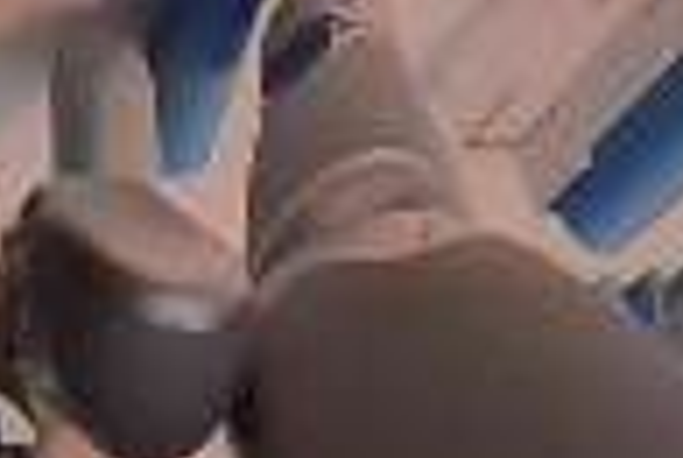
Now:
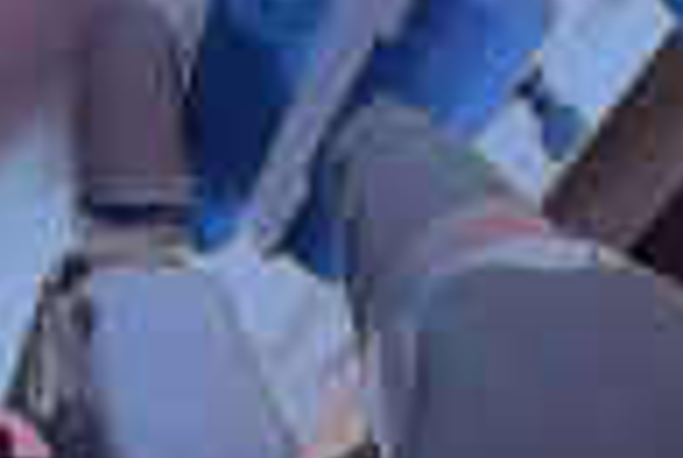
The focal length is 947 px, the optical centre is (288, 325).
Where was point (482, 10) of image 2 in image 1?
out of view
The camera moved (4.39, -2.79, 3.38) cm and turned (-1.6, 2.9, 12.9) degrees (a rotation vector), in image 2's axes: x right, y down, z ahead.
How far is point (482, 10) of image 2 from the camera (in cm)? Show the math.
Same point in image 1: out of view, so can't triangulate
Depth ≈ 14.3 cm
